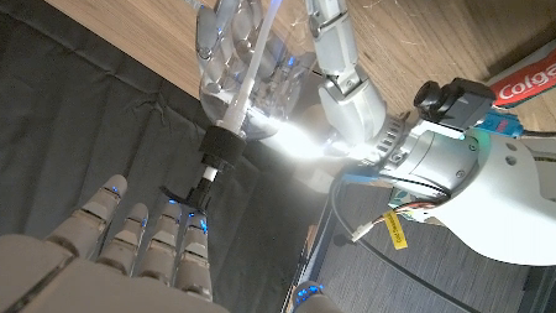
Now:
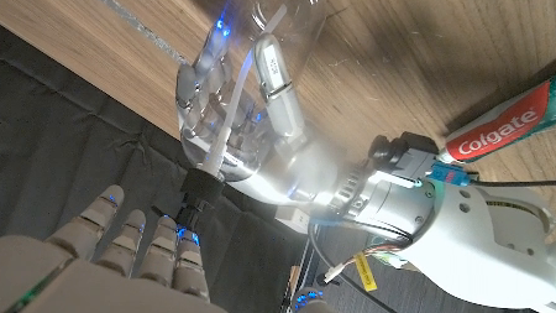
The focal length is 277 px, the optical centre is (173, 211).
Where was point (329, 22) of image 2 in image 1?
out of view
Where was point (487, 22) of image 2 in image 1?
out of view
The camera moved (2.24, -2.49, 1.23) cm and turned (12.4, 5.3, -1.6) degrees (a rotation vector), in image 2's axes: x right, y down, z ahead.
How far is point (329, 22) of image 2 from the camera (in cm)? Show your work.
Match in image 1: out of view, so can't triangulate
Estimated depth ≈ 22.4 cm
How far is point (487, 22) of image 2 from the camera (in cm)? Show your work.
Match in image 1: out of view, so can't triangulate
Estimated depth ≈ 18.7 cm
